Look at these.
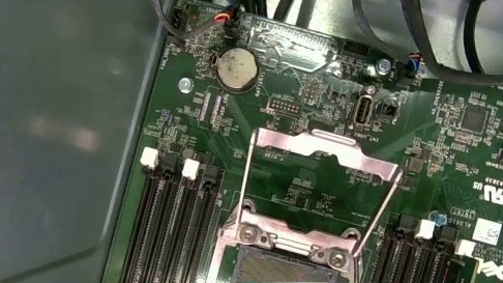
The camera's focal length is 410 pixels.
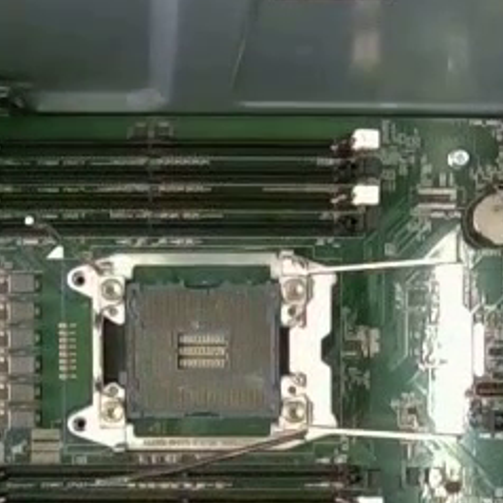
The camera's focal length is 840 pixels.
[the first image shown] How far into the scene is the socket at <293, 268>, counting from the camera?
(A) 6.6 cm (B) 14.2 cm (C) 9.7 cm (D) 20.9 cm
(D)
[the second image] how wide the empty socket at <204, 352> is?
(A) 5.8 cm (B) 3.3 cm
(A)
